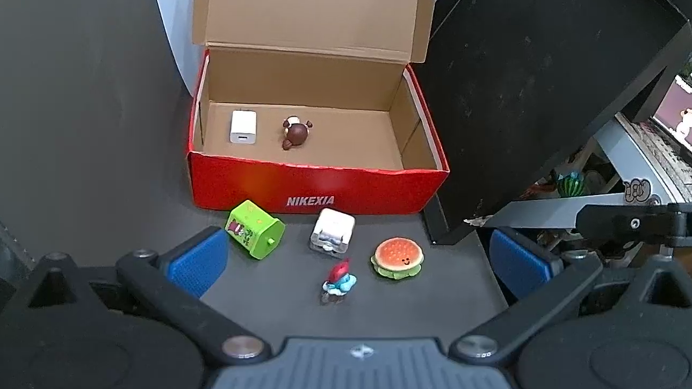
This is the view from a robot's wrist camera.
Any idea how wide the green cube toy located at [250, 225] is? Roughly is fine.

About 7 centimeters

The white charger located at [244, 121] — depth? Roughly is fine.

About 58 centimeters

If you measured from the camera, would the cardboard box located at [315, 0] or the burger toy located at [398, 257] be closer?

The burger toy

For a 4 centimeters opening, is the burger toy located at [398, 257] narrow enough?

Nope

